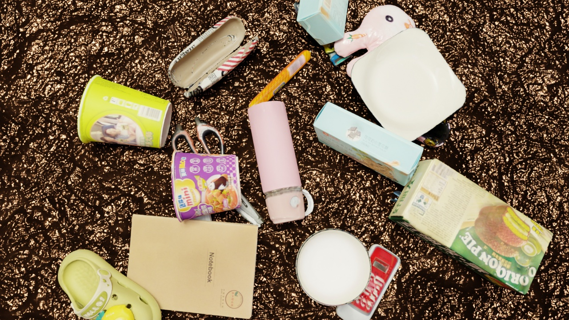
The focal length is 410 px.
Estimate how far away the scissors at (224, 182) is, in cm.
69.7
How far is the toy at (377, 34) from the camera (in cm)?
72.8
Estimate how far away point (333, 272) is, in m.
0.622
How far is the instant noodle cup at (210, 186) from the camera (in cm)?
63.6
